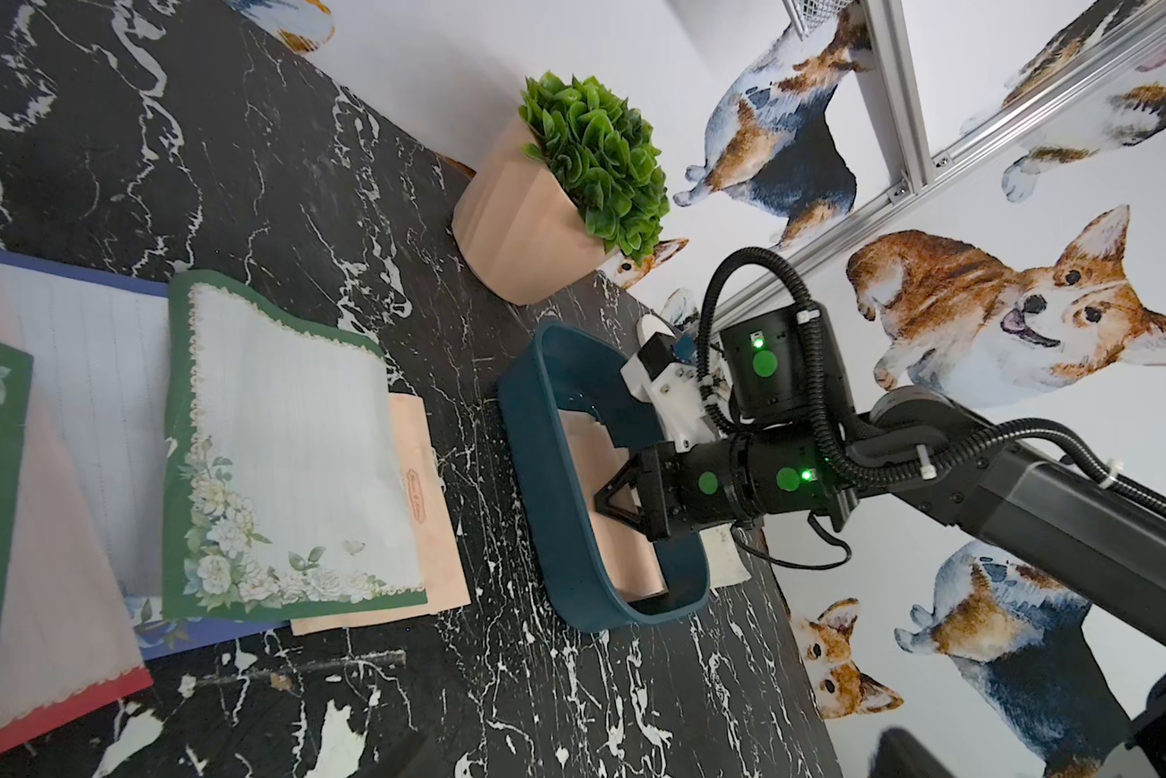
Operator: From end to end, how long is the sheet at (x=289, y=537)?
[a] 24.6 cm
[b] 16.3 cm
Robot: b
